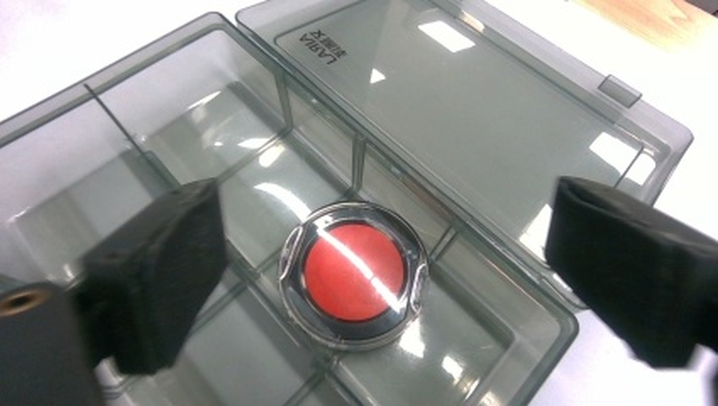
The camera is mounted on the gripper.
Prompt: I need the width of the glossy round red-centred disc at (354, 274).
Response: 1.6 in.

